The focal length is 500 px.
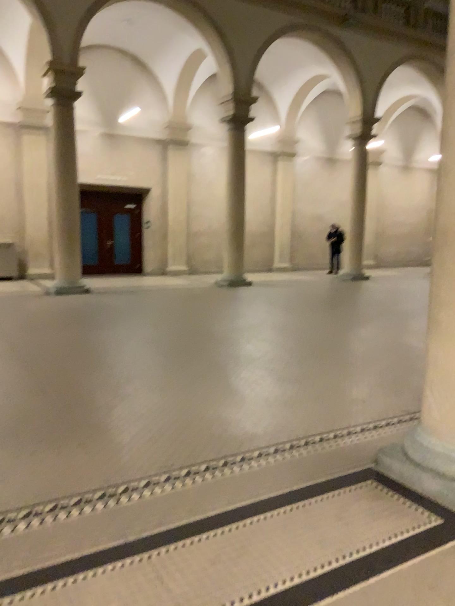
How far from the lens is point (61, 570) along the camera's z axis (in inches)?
80.2

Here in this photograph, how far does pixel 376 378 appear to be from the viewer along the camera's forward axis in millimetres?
4586

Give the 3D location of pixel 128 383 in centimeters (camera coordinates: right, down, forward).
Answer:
(-86, 76, 441)

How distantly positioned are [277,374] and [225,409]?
3.32 feet

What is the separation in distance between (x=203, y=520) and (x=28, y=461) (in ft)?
3.95

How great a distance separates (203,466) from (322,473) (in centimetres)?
69

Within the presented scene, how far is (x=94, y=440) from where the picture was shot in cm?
328

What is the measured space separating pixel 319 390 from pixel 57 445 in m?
2.18

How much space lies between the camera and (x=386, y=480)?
283 cm

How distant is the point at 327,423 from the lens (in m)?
3.63

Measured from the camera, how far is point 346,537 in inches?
90.3

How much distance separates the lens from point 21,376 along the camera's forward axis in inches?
177

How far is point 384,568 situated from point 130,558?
106 cm

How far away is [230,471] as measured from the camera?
9.53 ft

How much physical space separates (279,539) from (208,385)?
7.24ft

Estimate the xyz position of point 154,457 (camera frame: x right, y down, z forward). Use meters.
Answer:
(-0.44, 0.98, 3.07)

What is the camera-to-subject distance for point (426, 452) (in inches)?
111

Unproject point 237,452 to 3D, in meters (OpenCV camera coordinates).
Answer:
(0.07, 0.97, 3.15)
